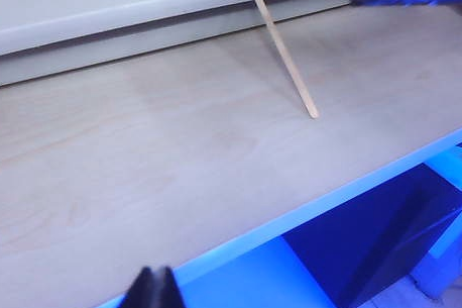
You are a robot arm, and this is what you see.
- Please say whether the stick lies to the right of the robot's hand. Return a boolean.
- true
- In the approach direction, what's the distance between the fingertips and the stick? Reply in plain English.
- 24.4 cm ahead.
